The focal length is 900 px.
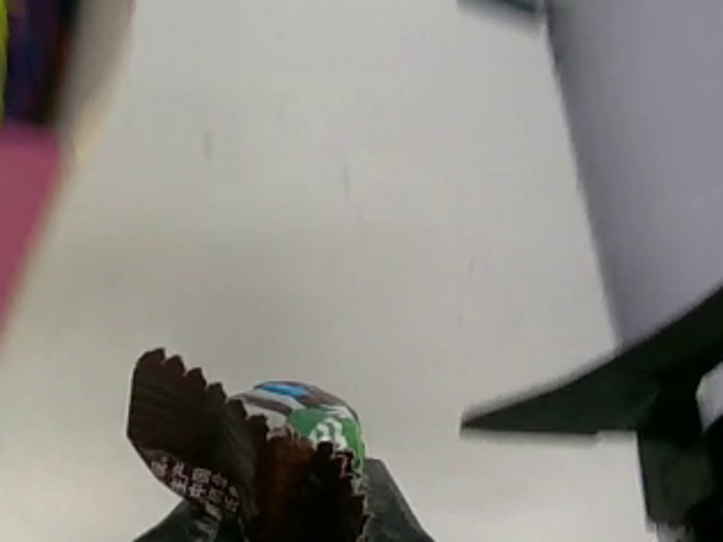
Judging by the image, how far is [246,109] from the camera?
61.8 cm

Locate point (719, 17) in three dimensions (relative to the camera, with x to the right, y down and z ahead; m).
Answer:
(0.306, -0.215, 0.805)

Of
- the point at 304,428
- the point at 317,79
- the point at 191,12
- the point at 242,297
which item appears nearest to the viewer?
the point at 304,428

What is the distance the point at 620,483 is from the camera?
0.738 metres

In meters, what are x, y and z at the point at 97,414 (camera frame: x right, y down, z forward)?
(-0.144, 0.078, 0.481)

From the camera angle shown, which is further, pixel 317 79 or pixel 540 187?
pixel 540 187

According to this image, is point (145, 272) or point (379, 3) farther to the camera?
point (379, 3)

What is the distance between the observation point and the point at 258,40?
645 mm

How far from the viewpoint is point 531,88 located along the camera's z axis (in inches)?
32.74

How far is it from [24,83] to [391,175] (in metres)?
0.387

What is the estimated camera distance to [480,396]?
66.8cm

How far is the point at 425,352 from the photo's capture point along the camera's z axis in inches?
25.51

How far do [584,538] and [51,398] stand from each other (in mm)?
427

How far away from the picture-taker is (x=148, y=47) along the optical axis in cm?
58.4

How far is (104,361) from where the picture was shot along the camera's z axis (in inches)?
19.45

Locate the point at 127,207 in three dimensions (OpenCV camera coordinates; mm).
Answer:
(-138, -36, 536)

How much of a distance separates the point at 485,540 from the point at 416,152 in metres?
0.296

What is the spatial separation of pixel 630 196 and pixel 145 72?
47.9cm

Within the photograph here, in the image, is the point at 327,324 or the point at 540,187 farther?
the point at 540,187

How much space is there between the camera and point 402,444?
23.86 inches

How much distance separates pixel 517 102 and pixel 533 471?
328 mm

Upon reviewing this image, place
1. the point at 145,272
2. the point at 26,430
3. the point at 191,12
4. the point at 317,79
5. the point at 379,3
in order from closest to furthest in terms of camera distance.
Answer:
the point at 26,430, the point at 145,272, the point at 191,12, the point at 317,79, the point at 379,3

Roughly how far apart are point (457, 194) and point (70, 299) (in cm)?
33.9
